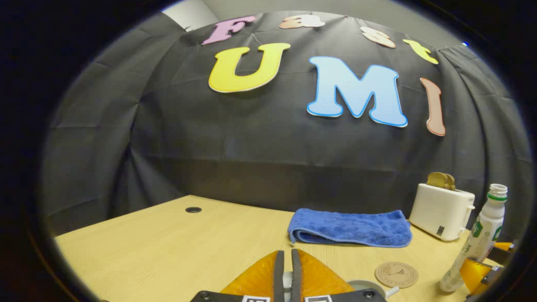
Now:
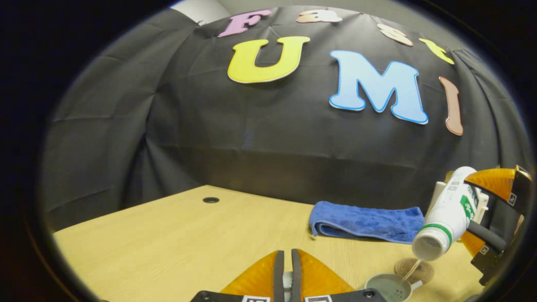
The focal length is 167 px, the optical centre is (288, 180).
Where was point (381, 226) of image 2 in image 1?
[360, 231]
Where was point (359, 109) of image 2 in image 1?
[337, 115]
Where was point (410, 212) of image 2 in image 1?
[392, 216]
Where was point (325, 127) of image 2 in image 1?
[303, 134]
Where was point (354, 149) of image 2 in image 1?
[332, 155]
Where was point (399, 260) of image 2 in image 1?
[380, 264]
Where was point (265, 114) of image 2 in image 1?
[244, 124]
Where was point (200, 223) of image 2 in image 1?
[183, 232]
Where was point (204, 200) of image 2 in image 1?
[187, 209]
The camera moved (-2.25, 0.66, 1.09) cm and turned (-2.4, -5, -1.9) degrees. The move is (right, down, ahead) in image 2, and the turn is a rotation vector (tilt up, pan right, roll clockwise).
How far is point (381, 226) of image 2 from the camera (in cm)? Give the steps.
In image 1: (360, 231)
Lens distortion: too large to triangulate
Estimated depth ≈ 38.5 cm
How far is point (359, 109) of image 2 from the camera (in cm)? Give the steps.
In image 1: (337, 115)
Lens distortion: too large to triangulate
Estimated depth ≈ 54.9 cm
